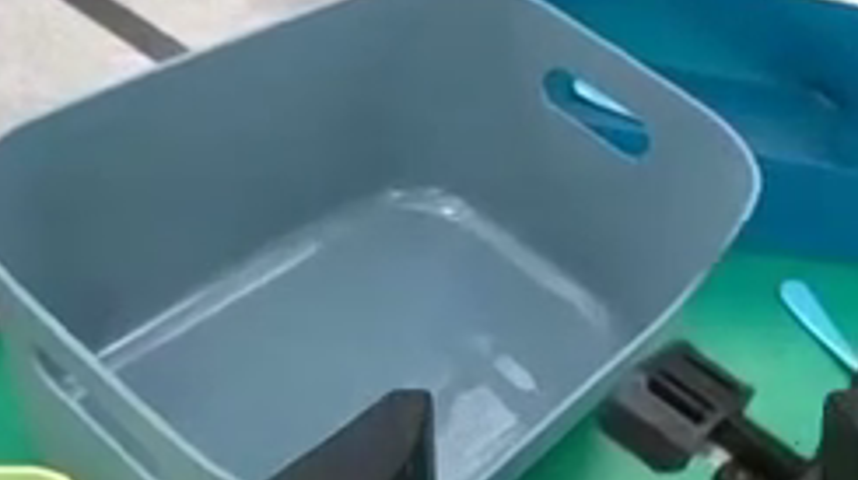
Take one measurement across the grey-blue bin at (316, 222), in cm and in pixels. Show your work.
True size ≈ 28.4 cm
Opposite edges: (29, 404), (738, 139)
Size in pixels = √((738 − 29)² + (404 − 139)²) = 757 px
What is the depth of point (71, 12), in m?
1.931
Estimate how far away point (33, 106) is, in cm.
174.2
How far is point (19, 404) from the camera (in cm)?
42.3
